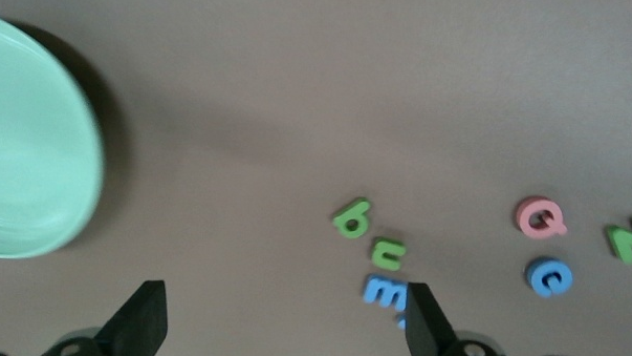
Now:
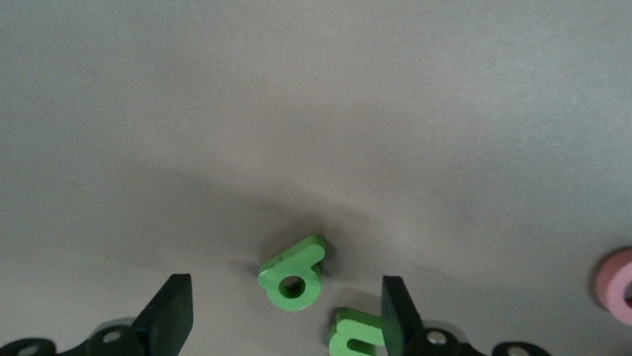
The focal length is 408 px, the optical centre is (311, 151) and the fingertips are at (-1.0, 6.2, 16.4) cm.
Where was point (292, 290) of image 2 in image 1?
[351, 227]
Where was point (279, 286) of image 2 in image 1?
[344, 225]
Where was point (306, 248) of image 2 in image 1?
[359, 203]
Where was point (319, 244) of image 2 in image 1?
[366, 201]
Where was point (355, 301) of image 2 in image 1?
[386, 232]
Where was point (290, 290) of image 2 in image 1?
[351, 227]
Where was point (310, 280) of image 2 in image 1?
[361, 221]
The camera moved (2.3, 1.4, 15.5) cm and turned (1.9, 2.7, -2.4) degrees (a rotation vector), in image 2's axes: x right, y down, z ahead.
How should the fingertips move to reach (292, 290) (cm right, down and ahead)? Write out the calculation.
Match in image 1: (351, 227)
Lens distortion: small
With the camera's turn undone = (351, 227) rotated by (-1.9, -2.7, 2.4) degrees = (328, 242)
Parallax in y = 242 - 290 = -48 px
Pixels from centre = 242 - 151 = 91 px
Depth = (focal length · move down - pixels from centre · move ahead) / parallax = (408 · 1.4 - 91 · 15.5) / (-48) = (571.2 - 1410.5) / (-48) = -839.3 / (-48) = 17.5 cm
Right of the camera = (x - centre x) · depth / focal length = (292 - 311) · 17.5 / 408 = -0.8 cm
Down from the camera = (y - centre y) · depth / focal length = (290 - 151) · 17.5 / 408 = 6.0 cm
Offset = (right, down, depth) - fingertips = (-0.8, 6.0, 17.5) - (-1.0, 6.2, 16.4) = (0.2, -0.2, 1.1) cm
Between the fingers? maybe
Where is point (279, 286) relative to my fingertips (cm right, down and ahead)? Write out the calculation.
Match in image 1: (344, 225)
Lens distortion: small
With the camera's turn undone = (344, 225) rotated by (-1.9, -2.7, 2.4) degrees = (321, 240)
Parallax in y = 240 - 286 = -46 px
Pixels from centre = 240 - 151 = 89 px
Depth = (focal length · move down - pixels from centre · move ahead) / parallax = (408 · 1.4 - 89 · 15.5) / (-46) = (571.2 - 1379.5) / (-46) = -808.3 / (-46) = 17.6 cm
Right of the camera = (x - centre x) · depth / focal length = (279 - 311) · 17.6 / 408 = -1.4 cm
Down from the camera = (y - centre y) · depth / focal length = (286 - 151) · 17.6 / 408 = 5.8 cm
Offset = (right, down, depth) - fingertips = (-1.4, 5.8, 17.6) - (-1.0, 6.2, 16.4) = (-0.4, -0.4, 1.2) cm
Between the fingers? maybe
